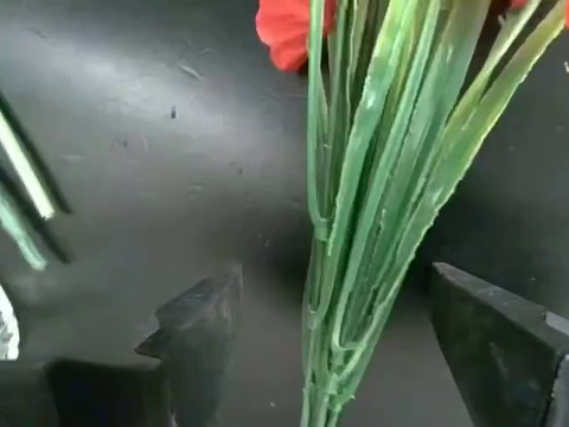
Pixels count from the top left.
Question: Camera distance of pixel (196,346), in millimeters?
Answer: 74 mm.

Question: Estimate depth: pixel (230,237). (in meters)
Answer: 0.122 m.

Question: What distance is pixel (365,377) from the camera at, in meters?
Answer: 0.114 m.

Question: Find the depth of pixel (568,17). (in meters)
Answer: 0.077 m.

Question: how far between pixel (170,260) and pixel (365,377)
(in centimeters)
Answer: 7.2 cm.

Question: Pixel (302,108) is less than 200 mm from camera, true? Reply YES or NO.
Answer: YES.

